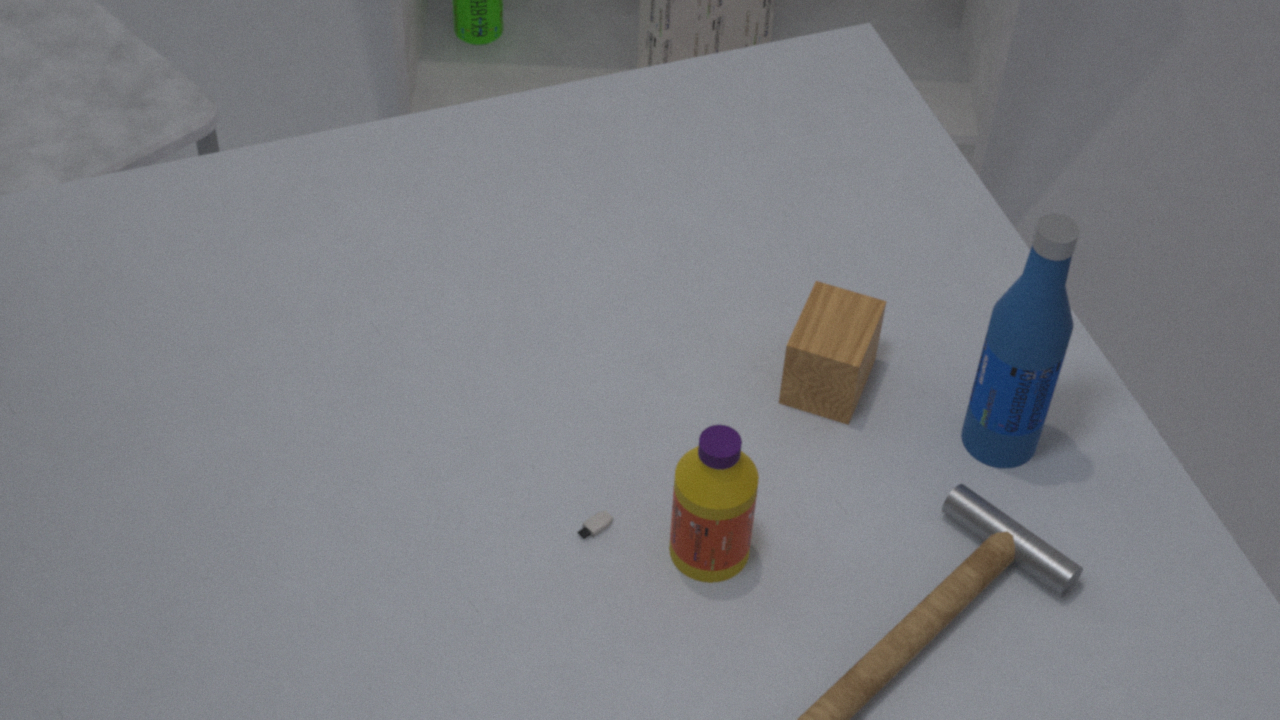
Question: what depth is the bottle at <713, 507> at
(A) 4.2 feet
(B) 2.4 feet
(C) 1.4 feet
Answer: A

Question: distance camera the hammer at <948, 599>
(A) 6.2 feet
(B) 4.3 feet
Answer: B

Question: How far away from the viewer does the point at <939, 249> sit?
(A) 1.6 feet
(B) 5.2 feet
(C) 9.4 feet
(D) 2.9 feet
Answer: B

Question: What depth would a depth sensor at the camera report for the point at <976, 131>?
(A) 8.5 feet
(B) 4.3 feet
Answer: A

Question: Give the 3D distance separating the bottle at <713, 507> and the plug at <595, 524>.
(A) 0.4 feet
(B) 0.2 feet
Answer: A

Question: From this vantage point, how far off is the plug at <595, 524>?
(A) 4.5 feet
(B) 2.1 feet
(C) 9.7 feet
Answer: A

